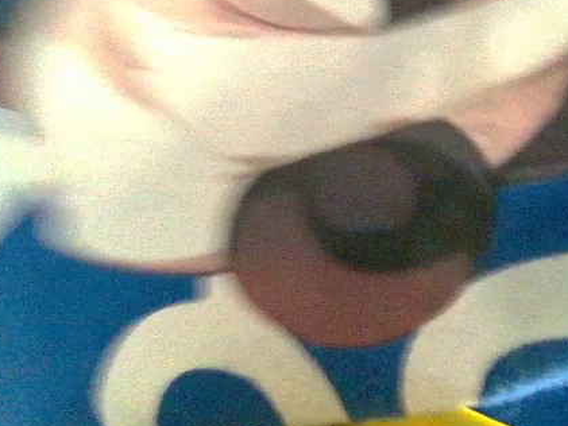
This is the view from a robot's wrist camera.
- Need depth of the spot at 99,390 from the camera. Use a full sentence.
- The range from the camera to the spot at 99,390 is 0.071 metres.
- How far is the spot at 435,391 away from the spot at 124,359? Use a full sentence.
- The direct distance between the spot at 435,391 and the spot at 124,359 works out to 0.039 metres.
- The spot at 99,390 to the spot at 35,422, how far? Use a full sentence.
- The vector from the spot at 99,390 to the spot at 35,422 has a length of 0.012 metres.
